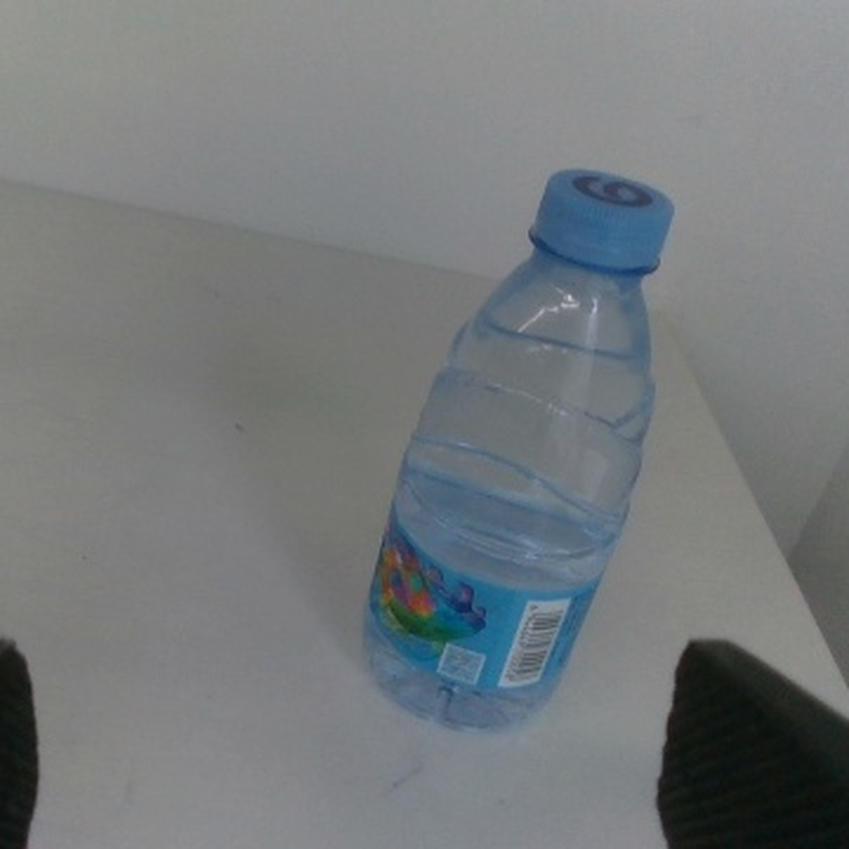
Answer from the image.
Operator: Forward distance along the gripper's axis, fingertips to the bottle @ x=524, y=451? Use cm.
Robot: About 14.8 centimeters
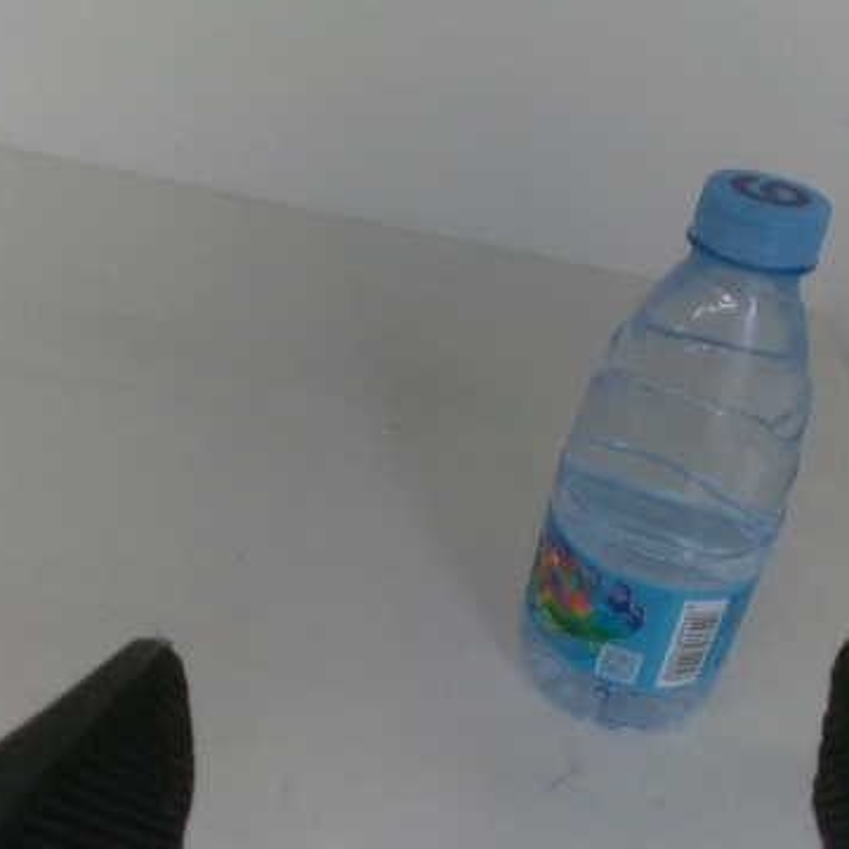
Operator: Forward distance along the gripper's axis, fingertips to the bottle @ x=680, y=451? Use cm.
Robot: About 14.8 centimeters
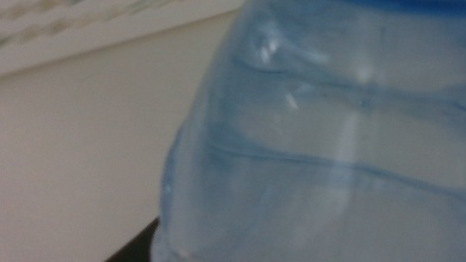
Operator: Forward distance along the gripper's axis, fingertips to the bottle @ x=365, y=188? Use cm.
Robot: About 13.2 centimeters
